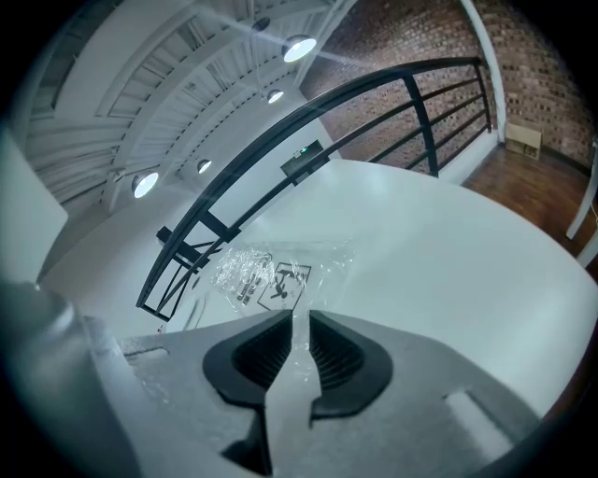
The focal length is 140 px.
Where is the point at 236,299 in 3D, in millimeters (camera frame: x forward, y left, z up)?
(240, 117, -107)

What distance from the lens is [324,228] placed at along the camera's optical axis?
0.214 metres

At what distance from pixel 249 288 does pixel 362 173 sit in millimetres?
312

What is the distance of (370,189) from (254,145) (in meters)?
0.536

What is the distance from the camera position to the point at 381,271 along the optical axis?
0.118 metres

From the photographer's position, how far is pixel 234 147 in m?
4.294

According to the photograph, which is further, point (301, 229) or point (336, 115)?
point (336, 115)

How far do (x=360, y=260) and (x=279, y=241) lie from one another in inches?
6.72

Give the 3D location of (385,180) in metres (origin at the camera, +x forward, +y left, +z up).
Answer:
(0.197, -0.138, 0.099)

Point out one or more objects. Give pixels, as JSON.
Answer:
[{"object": "film", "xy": [272, 275]}]

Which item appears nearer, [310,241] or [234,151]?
[310,241]

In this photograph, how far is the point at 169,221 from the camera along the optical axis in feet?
10.090

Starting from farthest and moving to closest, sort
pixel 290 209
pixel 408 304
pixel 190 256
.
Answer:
pixel 190 256, pixel 290 209, pixel 408 304

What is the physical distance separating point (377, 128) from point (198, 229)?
5698mm

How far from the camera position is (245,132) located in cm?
411.3

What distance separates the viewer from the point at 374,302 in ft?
0.343

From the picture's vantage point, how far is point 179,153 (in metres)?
2.928

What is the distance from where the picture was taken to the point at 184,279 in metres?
0.830
